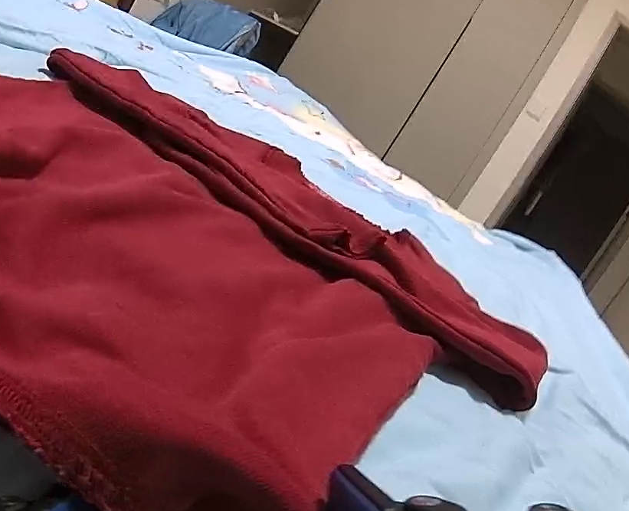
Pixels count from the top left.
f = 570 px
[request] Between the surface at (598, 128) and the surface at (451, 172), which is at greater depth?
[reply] The surface at (598, 128).
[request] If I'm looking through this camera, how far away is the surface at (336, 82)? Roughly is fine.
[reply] ~3.3 m.
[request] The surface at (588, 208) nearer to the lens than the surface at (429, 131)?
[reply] No.
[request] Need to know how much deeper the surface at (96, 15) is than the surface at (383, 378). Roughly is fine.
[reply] ~1.0 m.
